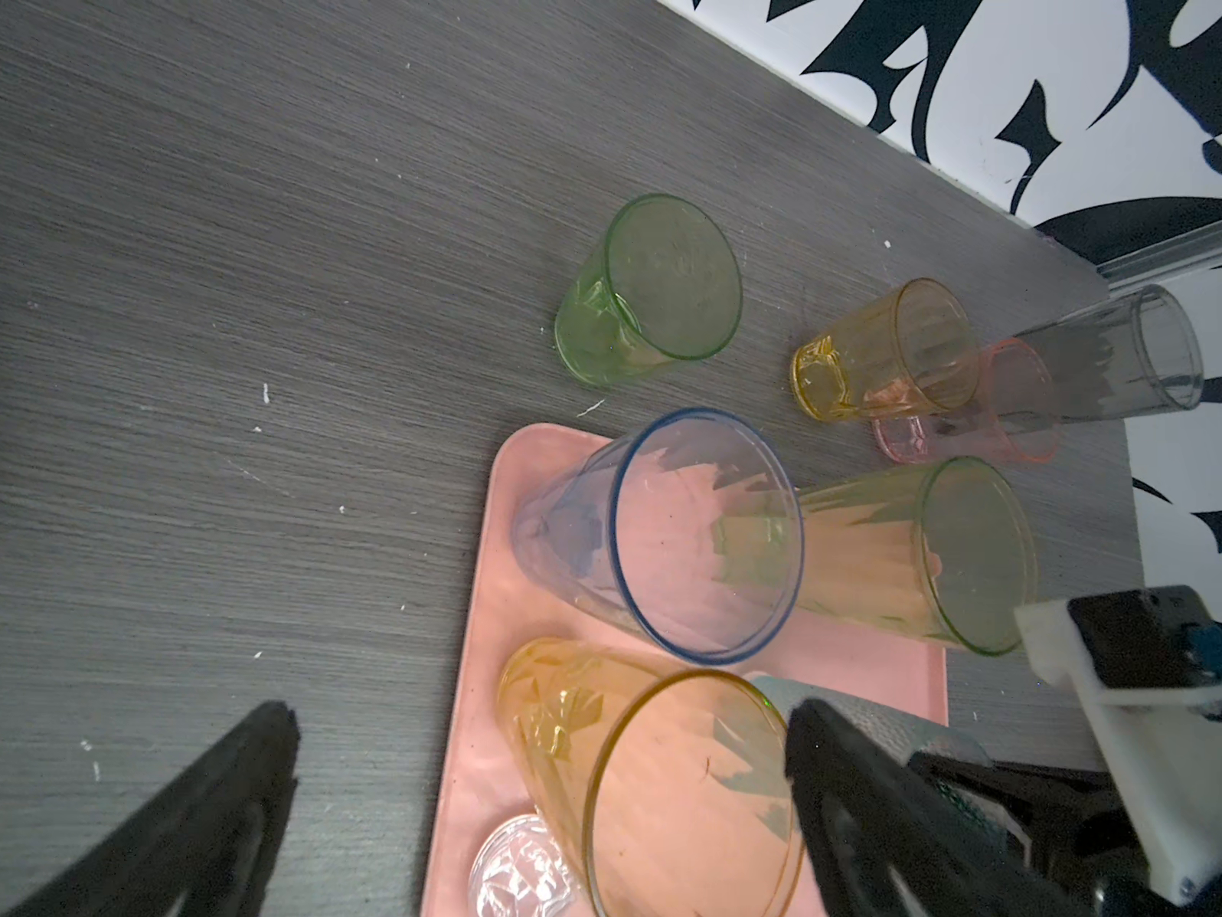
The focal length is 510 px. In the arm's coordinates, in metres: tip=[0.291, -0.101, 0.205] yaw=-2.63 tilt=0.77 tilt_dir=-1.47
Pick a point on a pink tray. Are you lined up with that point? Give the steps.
Pink tray: at (874, 665)
Spot straight below the gripper: (397, 627)
Gap right in the picture ~ 0.351 m
Gap up in the picture ~ -0.039 m
Picture right, in the arm's axes = (cos(yaw), sin(yaw)) = (cos(-2.63), sin(-2.63)) = (-0.872, -0.490)
Picture up, in the arm's axes = (-sin(yaw), cos(yaw)) = (0.490, -0.872)
Move = gap right * picture right + gap up * picture up = 0.351 * (-0.872, -0.490) + (-0.039) * (0.490, -0.872) = (-0.325, -0.138) m
Target = tip + move = (0.291, -0.101) + (-0.325, -0.138) = (-0.034, -0.239) m
Length of the move = sqrt((-0.325)**2 + (-0.138)**2) = 0.353 m
Lined up (within 0.02 m)? 0.353 >= 0.02, so no
